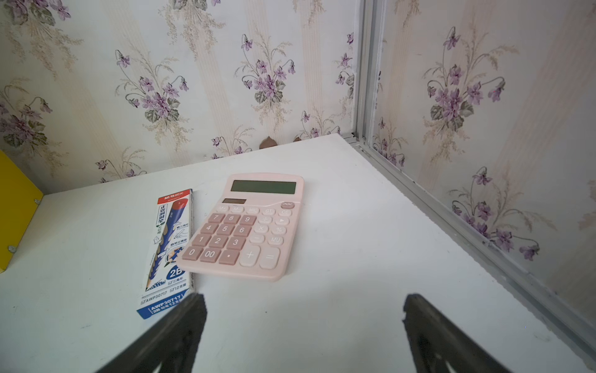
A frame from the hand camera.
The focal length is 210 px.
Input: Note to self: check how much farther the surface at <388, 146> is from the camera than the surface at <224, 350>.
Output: 30.5 centimetres.
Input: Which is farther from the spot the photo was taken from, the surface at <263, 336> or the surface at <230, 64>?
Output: The surface at <230, 64> is more distant.
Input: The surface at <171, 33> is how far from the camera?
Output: It's about 36.9 centimetres away.
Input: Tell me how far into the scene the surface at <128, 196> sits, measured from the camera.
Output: 36.8 centimetres or so.
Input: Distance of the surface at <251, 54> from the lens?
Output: Around 41.8 centimetres.
